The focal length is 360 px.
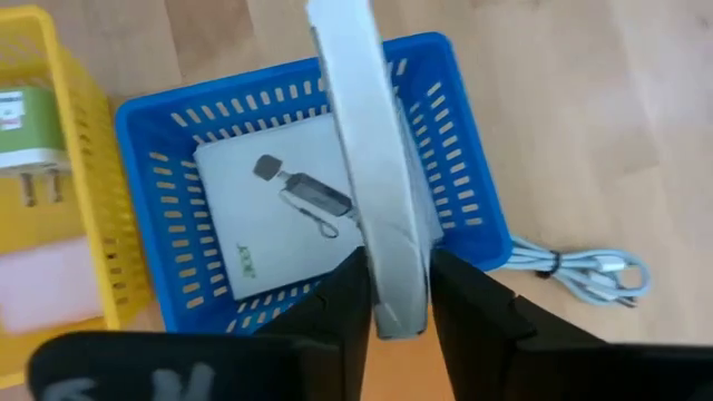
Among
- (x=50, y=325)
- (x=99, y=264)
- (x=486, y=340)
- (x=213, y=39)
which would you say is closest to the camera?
(x=486, y=340)

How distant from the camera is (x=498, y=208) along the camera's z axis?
0.164 metres

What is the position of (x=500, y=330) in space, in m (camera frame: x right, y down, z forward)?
(0.024, 0.022, 0.062)

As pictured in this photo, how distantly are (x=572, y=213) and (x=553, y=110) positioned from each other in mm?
67

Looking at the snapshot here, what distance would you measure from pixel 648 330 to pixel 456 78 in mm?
201

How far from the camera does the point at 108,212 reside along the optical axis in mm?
164

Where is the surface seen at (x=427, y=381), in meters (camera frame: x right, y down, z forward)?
(0.039, 0.102, 0.207)

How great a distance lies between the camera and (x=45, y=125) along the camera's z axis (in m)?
0.172

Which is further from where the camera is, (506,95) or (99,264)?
(506,95)

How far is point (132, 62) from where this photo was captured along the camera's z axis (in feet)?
0.688

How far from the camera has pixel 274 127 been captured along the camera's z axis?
0.198 metres

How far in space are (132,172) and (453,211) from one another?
0.149 meters

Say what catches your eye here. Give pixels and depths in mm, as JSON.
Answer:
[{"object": "blue basket", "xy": [146, 124], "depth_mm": 160}, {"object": "yellow basket", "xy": [67, 224], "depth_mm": 193}, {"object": "flat white box", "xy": [373, 167], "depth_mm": 85}]

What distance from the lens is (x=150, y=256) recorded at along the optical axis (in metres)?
0.147

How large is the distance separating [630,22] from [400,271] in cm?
27.2

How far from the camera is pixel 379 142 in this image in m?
0.085

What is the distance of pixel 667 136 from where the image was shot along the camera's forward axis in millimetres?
238

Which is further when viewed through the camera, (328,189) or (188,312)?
(328,189)
